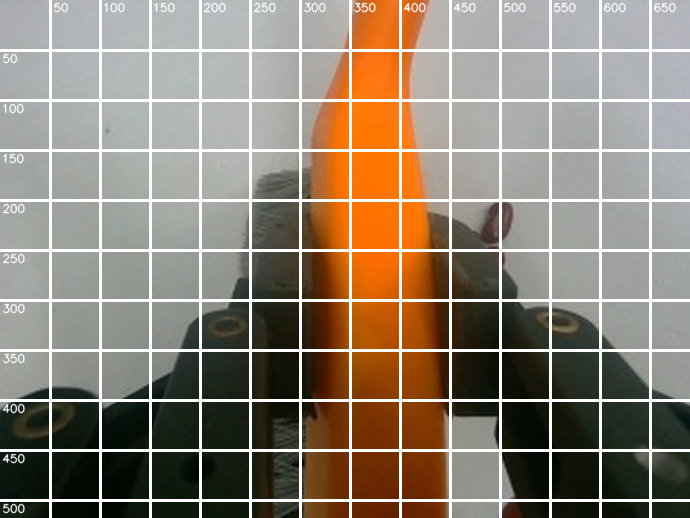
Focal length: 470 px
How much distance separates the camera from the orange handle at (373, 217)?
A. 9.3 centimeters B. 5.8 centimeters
A
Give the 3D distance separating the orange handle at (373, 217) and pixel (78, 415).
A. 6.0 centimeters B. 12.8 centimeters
A
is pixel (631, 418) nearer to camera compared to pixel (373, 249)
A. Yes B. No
A
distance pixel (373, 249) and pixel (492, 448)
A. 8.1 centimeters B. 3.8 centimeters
A
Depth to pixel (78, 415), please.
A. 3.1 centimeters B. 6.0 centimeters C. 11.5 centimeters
B
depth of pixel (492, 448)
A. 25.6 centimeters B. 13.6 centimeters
B
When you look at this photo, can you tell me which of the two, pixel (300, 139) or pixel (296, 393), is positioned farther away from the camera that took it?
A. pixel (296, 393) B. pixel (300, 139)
B
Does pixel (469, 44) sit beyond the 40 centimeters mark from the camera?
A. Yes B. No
B
